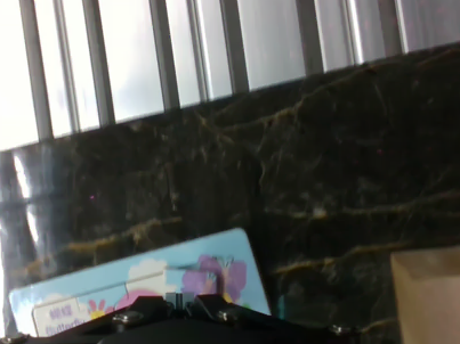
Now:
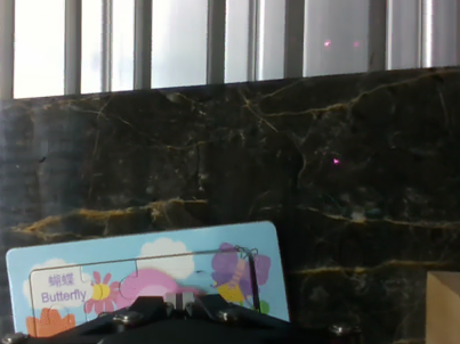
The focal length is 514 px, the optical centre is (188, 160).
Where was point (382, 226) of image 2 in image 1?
[342, 217]
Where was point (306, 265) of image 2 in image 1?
[279, 264]
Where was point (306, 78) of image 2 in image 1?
[252, 90]
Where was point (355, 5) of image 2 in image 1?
[285, 17]
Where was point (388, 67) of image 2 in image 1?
[324, 69]
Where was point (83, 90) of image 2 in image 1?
[55, 133]
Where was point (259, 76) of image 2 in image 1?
[211, 96]
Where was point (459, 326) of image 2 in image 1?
[412, 301]
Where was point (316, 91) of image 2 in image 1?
[263, 101]
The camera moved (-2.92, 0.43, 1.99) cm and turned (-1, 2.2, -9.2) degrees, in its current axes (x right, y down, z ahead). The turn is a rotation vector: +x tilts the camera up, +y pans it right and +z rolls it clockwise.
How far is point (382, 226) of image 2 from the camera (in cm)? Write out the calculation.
In image 1: (342, 217)
Lens distortion: small
With the camera's turn undone = (342, 217) rotated by (1, -2.2, 9.2) degrees = (310, 229)
Shift in x = 310 − 382 = -72 px
Pixels from centre = 310 − 188 = 122 px
Depth = (focal length × move right − pixels from centre × move ahead) / shift = (514 × (-2.92) − 122 × 1.99) / (-72) = (-1500.88 − 242.78) / (-72) = -1743.66 / (-72) = 24.2 cm
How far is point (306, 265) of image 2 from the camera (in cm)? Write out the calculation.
In image 1: (279, 264)
Lens distortion: small
With the camera's turn undone = (279, 264) rotated by (1, -2.2, 9.2) degrees = (242, 266)
Shift in x = 242 − 306 = -64 px
Pixels from centre = 242 − 188 = 54 px
Depth = (focal length × move right − pixels from centre × move ahead) / shift = (514 × (-2.92) − 54 × 1.99) / (-64) = (-1500.88 − 107.46) / (-64) = -1608.34 / (-64) = 25.1 cm
